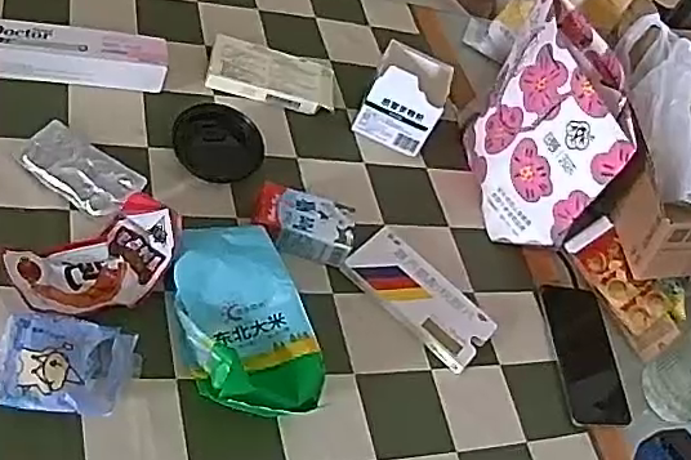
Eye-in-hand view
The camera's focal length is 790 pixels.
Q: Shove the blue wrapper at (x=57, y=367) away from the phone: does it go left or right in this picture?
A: left
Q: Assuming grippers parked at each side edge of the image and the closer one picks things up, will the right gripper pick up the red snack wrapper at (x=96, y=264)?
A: no
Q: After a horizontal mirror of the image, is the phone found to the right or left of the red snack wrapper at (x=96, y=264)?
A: left
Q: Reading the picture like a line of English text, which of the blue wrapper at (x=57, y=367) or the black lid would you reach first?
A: the blue wrapper
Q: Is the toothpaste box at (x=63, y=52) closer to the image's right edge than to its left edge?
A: no
